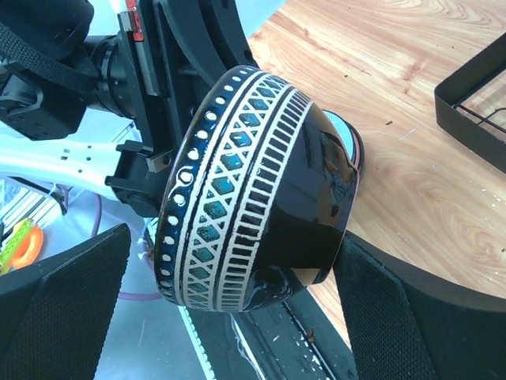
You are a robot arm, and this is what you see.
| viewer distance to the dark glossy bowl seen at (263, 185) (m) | 0.11 |
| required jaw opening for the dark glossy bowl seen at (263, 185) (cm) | 7 |
